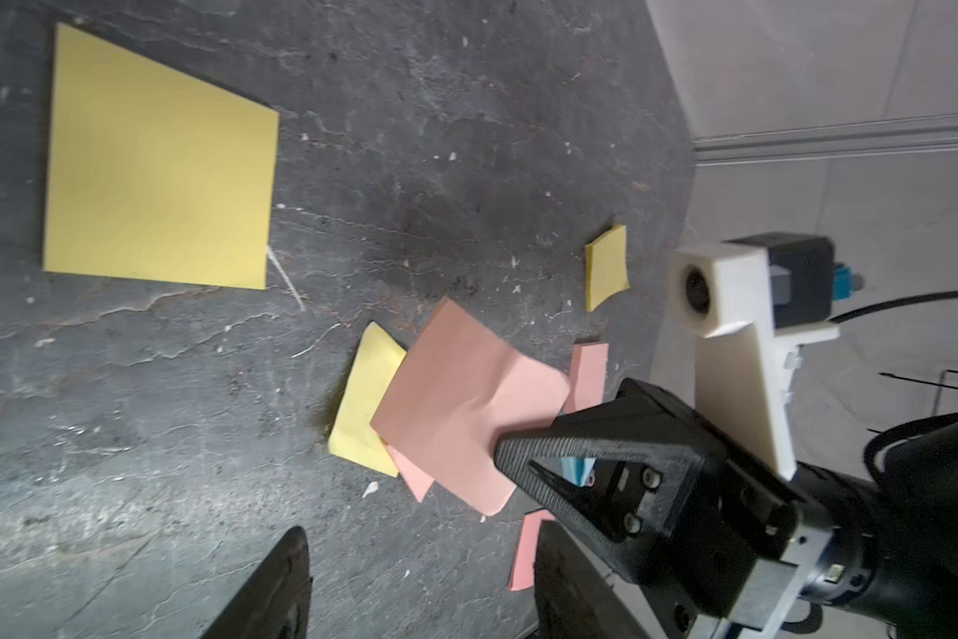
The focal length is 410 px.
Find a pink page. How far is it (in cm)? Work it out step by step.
Location: (467, 391)
Edge pixels: (426, 473), (509, 345)
Size in the image = sqrt((509 - 426)^2 + (473 - 345)^2) = 153 px
Real size: about 6.4 cm
Depth = focal length * real size / size in the image = 410 * 6.4 / 153 = 17.2 cm
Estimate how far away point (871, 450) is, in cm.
17.6
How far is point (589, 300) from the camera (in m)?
0.472
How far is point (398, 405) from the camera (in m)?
0.184
